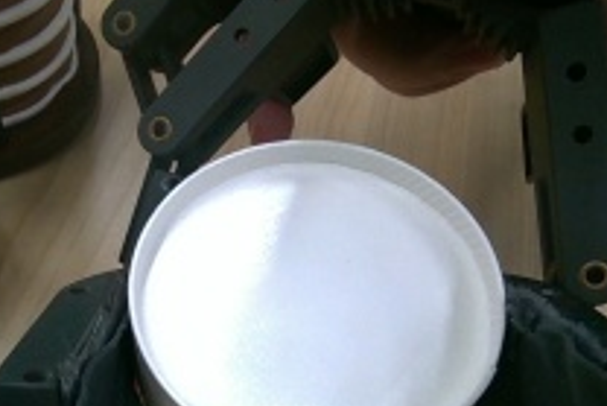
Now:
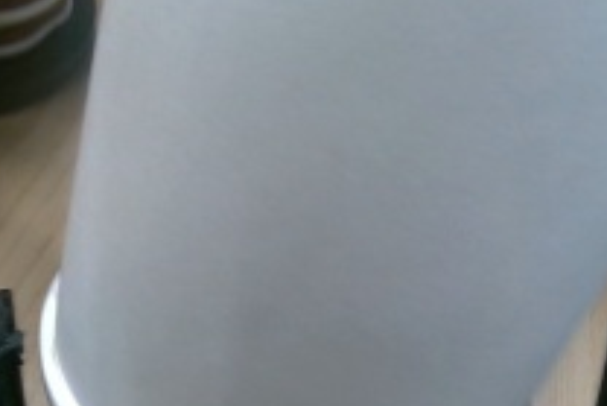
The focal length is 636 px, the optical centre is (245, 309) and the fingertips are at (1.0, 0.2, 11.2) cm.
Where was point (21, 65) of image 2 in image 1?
[36, 126]
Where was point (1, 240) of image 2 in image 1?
[32, 292]
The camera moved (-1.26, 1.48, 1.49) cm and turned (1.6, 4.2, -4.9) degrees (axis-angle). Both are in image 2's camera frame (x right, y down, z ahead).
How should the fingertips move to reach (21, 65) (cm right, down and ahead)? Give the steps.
In image 1: (36, 126)
Lens distortion: small
With the camera's turn undone = (36, 126) rotated by (-1.6, -4.2, 4.9) degrees = (1, 121)
Disparity in y = 121 - 65 = 56 px
Pixels from centre = 121 - 309 = -188 px
Depth = (focal length * move down - pixels from centre * move ahead) / disparity = (636 * 1.48 - (-188) * 1.49) / 56 = (941.28 - (-280.12)) / 56 = 1221.4 / 56 = 21.8 cm
Right of the camera = (x - centre x) * depth / focal length = (21 - 245) * 21.8 / 636 = -7.7 cm
Down from the camera = (y - centre y) * depth / focal length = (65 - 309) * 21.8 / 636 = -8.4 cm
From the fingertips = (right, down, depth) - fingertips = (-7.7, -8.4, 21.8) - (1.0, 0.2, 11.2) = (-8.7, -8.6, 10.6) cm
Between the fingers? no
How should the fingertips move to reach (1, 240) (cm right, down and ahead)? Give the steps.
In image 1: (32, 292)
Lens distortion: small
With the camera's turn undone = (32, 292) rotated by (-1.6, -4.2, 4.9) degrees = (-19, 289)
Disparity in y = 289 - 240 = 49 px
Pixels from centre = 289 - 309 = -20 px
Depth = (focal length * move down - pixels from centre * move ahead) / disparity = (636 * 1.48 - (-20) * 1.49) / 49 = (941.28 - (-29.8)) / 49 = 971.08 / 49 = 19.8 cm
Right of the camera = (x - centre x) * depth / focal length = (1 - 245) * 19.8 / 636 = -7.6 cm
Down from the camera = (y - centre y) * depth / focal length = (240 - 309) * 19.8 / 636 = -2.1 cm
From the fingertips = (right, down, depth) - fingertips = (-7.6, -2.1, 19.8) - (1.0, 0.2, 11.2) = (-8.6, -2.3, 8.6) cm
Between the fingers? no
